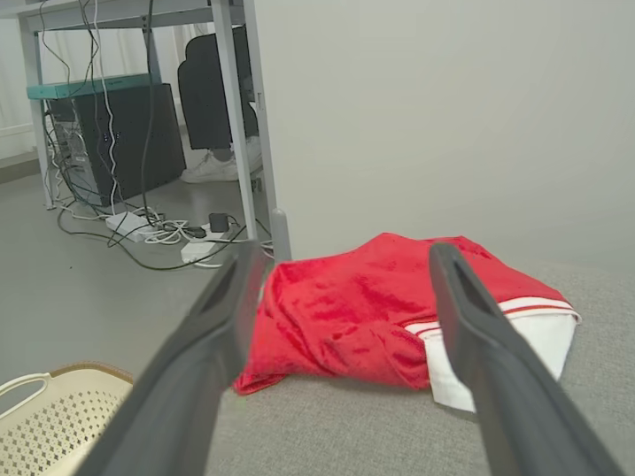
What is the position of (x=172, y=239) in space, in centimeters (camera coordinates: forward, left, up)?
(149.4, 47.9, -0.4)

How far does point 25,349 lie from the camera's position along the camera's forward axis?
42.56 inches

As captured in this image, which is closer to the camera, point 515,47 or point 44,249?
point 515,47

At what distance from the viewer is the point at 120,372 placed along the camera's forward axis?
0.687 metres

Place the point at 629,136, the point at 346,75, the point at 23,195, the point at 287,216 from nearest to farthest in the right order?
the point at 629,136 < the point at 346,75 < the point at 287,216 < the point at 23,195

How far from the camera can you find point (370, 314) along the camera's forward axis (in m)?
0.365

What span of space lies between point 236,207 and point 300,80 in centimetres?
91.7

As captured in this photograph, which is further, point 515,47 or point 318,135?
point 318,135

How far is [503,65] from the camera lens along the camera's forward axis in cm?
64.8

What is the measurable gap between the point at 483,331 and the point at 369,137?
783mm

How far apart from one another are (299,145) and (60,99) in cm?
131.0

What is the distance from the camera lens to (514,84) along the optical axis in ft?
2.129

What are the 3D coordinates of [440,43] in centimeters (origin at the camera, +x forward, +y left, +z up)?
(68.6, -20.3, 32.0)

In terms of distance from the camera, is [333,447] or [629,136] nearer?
[333,447]

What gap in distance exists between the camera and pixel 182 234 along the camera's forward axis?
4.870 feet

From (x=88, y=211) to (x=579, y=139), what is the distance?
189.9 cm

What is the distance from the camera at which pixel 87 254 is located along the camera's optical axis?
152.3 centimetres

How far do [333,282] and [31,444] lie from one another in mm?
606

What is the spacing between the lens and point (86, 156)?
180.7 cm

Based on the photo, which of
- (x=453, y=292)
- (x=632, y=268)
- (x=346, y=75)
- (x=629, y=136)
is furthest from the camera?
(x=346, y=75)

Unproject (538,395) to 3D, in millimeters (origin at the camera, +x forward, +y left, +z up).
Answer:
(63, -33, -24)

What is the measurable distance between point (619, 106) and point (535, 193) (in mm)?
178

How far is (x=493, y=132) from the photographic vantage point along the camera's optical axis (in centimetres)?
69.3
